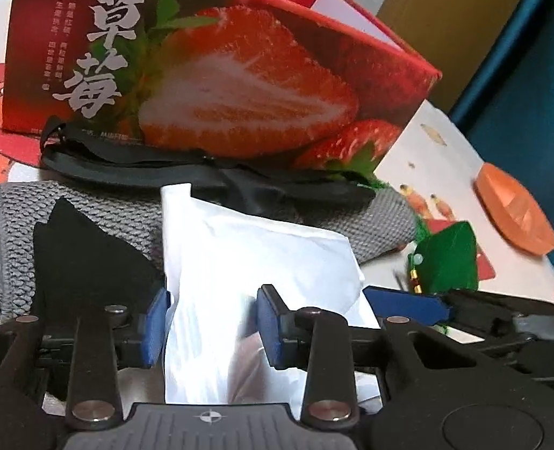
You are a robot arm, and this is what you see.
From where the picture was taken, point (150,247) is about 185 millimeters away.
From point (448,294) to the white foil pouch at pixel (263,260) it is 137 millimeters.
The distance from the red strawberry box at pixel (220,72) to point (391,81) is 130 millimeters.
